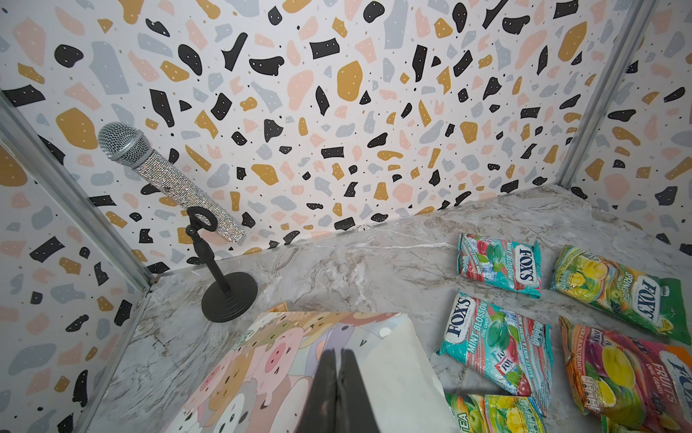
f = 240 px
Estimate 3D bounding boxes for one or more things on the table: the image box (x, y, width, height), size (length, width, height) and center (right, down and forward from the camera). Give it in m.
- teal candy bag: [437, 292, 116, 124], [0.142, 0.118, 0.036], [0.233, 0.184, 0.370] m
- teal candy bag: [457, 233, 84, 65], [0.146, 0.113, 0.038], [0.304, 0.090, 0.488] m
- black microphone stand: [186, 206, 72, 117], [0.103, 0.089, 0.203], [-0.253, 0.088, 0.449] m

